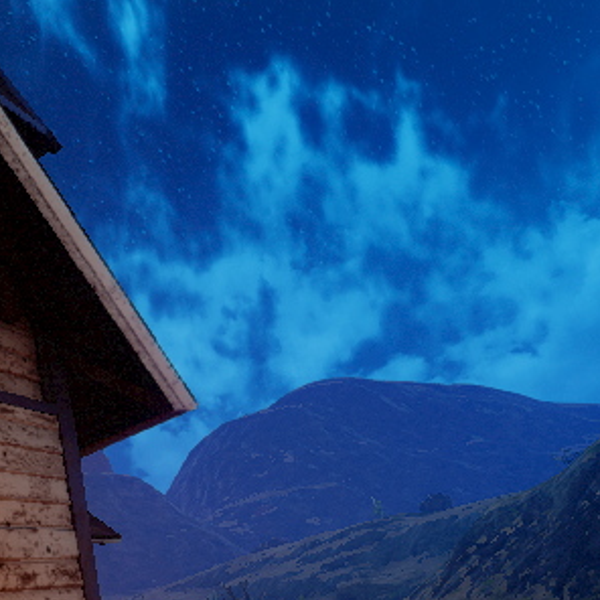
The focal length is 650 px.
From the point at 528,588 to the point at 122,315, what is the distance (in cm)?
3761

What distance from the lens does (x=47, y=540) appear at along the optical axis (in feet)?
14.6

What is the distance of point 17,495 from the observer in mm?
4403

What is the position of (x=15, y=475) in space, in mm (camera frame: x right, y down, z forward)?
(-2119, 1308, 4499)

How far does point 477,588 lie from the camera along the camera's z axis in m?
39.2

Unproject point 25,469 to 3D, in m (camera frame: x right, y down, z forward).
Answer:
(-2.08, 1.29, 4.60)

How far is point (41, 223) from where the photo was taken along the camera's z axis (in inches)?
205

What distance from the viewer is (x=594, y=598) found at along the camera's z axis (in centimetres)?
3101

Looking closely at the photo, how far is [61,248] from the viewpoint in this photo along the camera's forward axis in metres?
5.25

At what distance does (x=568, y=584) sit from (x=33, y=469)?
120 ft

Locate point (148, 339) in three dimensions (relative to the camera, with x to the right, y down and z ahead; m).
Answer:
(-1.31, 0.38, 5.53)

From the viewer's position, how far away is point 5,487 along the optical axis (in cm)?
435

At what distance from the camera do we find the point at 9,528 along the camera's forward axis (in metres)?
4.20

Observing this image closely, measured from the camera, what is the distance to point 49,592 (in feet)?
13.9
